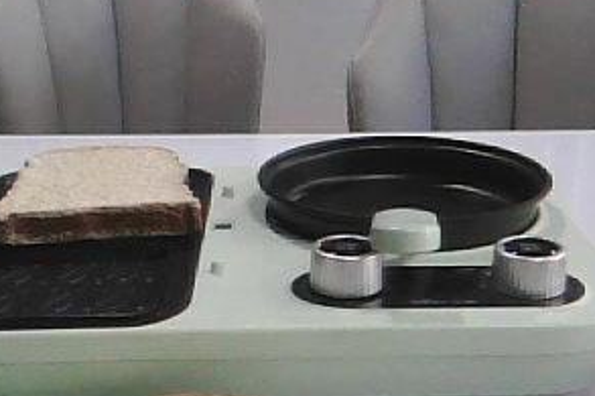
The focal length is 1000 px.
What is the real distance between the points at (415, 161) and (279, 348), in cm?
25.4
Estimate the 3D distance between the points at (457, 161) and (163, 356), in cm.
27.9
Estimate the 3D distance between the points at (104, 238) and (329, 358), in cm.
16.3
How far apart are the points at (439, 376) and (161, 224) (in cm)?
18.2
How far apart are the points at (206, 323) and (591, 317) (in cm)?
16.8
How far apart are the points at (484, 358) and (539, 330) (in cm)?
2.6
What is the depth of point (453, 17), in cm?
139.4
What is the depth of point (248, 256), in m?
0.508
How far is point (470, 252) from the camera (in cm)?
50.3
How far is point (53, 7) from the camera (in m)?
1.737
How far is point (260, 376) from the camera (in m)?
0.432
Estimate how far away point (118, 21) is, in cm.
180.1
